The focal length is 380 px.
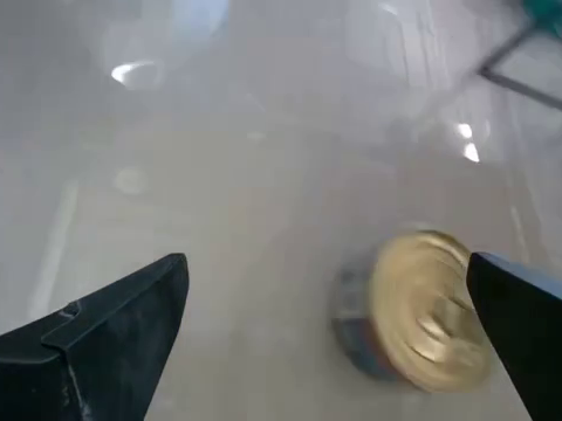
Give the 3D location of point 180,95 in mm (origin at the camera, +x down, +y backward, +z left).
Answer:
(-69, -229, 59)

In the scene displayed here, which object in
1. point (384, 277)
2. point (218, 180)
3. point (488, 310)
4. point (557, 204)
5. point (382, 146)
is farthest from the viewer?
point (557, 204)

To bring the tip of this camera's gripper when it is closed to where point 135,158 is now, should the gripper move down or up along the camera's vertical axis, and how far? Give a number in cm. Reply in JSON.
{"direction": "up", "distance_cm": 4.6}

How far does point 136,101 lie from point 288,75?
0.106m

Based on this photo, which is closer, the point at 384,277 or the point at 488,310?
the point at 488,310

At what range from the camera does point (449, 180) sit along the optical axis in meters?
0.293

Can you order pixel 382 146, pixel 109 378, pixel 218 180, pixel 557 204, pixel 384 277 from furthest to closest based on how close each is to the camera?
1. pixel 557 204
2. pixel 382 146
3. pixel 218 180
4. pixel 384 277
5. pixel 109 378

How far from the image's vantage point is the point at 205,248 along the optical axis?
201 millimetres

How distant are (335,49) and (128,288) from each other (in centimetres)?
27.0

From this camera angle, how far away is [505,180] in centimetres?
32.1

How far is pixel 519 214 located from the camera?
0.312 metres

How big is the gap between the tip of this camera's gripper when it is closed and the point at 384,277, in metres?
0.086

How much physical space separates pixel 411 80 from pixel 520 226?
0.155m

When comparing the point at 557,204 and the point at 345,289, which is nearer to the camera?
the point at 345,289

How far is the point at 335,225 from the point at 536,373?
0.530 ft

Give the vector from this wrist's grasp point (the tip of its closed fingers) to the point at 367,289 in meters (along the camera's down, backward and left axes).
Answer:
(0.021, -0.079, -0.026)

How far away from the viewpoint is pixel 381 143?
27.9 cm

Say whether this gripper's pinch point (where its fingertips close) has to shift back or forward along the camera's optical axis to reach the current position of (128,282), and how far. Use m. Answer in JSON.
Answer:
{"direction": "back", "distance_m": 0.024}

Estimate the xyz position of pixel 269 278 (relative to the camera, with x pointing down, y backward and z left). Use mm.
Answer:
(37, -208, 6)

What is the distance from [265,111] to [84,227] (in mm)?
127

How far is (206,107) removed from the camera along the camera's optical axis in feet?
0.764

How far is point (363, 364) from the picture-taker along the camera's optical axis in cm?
21.0

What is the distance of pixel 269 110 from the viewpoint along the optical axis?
251 mm

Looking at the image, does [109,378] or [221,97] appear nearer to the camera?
[109,378]

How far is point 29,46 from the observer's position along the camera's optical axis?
0.673ft

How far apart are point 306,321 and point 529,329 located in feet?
0.449

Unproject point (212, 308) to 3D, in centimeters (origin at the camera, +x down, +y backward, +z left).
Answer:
(4.9, -19.1, 3.4)
